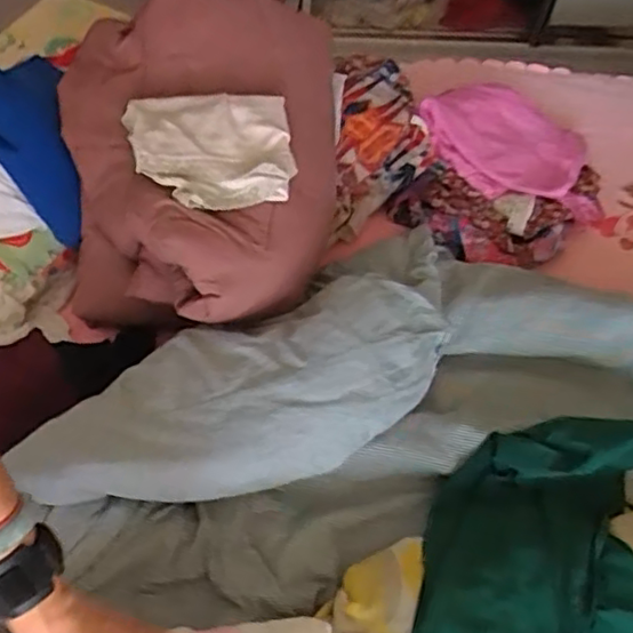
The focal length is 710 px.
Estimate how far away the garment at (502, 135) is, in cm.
98.6
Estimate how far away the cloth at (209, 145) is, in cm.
75.5
